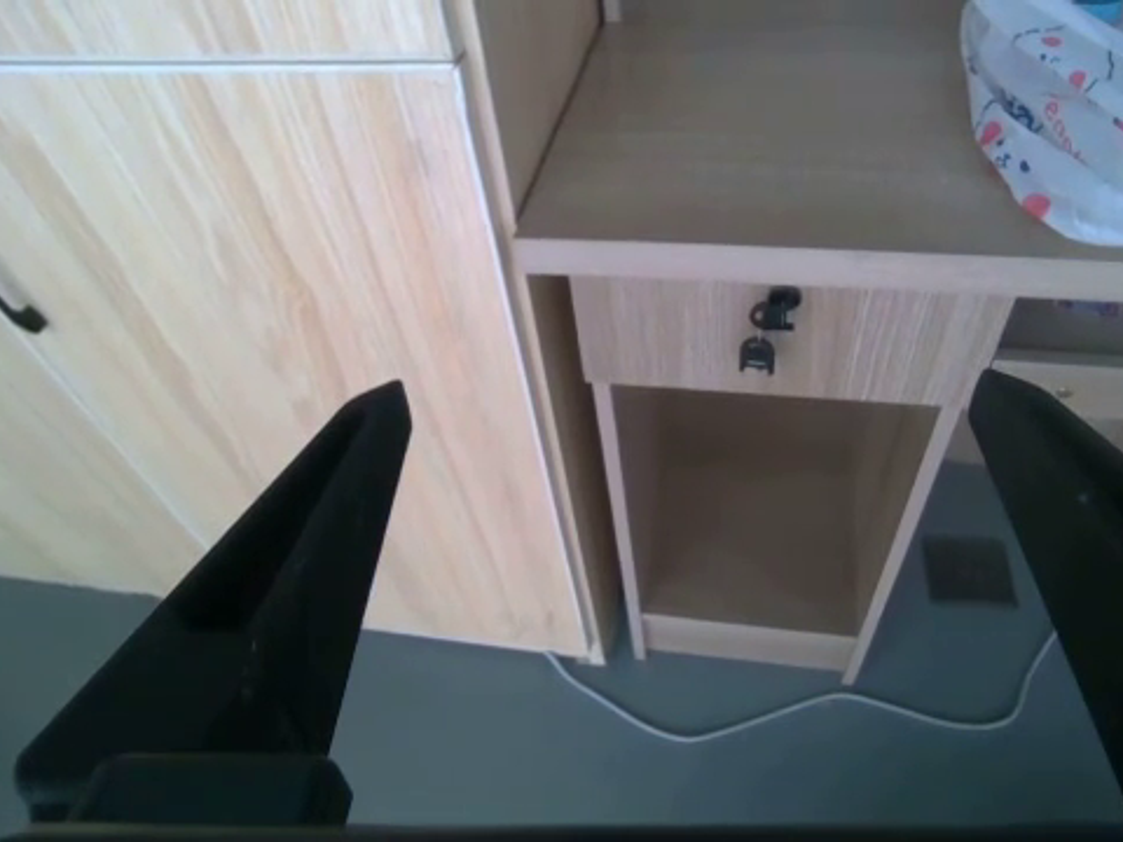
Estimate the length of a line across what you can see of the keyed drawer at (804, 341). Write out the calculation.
Physical size ≈ 28.0 cm
Opposite edges: (578, 330), (992, 351)
Apparent size = √((992 − 578)² + (351 − 330)²) = 415 px
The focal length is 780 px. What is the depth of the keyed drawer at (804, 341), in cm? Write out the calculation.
Distance from the camera = focal length × physical size ÷ apparent size = 780 × 28.0 ÷ 415 = 52.6 cm
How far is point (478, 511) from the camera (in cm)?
72.1
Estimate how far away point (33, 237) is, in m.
0.544
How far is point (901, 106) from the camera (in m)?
0.556
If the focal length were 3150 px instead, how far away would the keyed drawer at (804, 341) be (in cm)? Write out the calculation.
Distance from the camera = focal length × physical size ÷ apparent size = 3150 × 28.0 ÷ 415 = 212.5 cm
